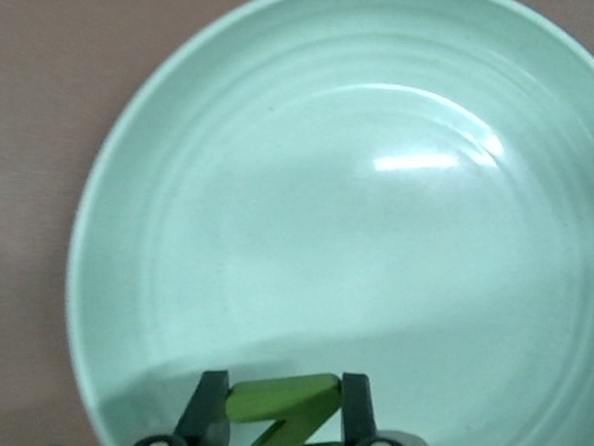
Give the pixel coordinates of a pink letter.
Not in the image

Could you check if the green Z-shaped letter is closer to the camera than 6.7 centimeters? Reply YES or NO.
NO

